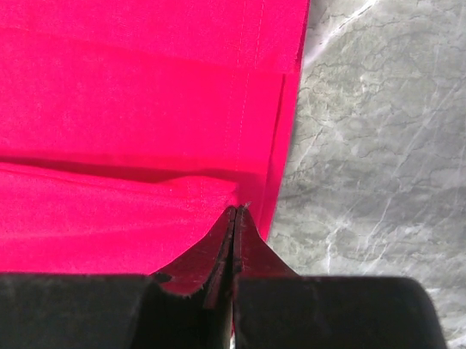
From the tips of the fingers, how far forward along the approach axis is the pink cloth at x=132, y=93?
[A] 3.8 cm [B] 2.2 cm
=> [A] 3.8 cm
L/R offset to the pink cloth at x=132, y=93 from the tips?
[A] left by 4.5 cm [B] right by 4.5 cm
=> [A] left by 4.5 cm
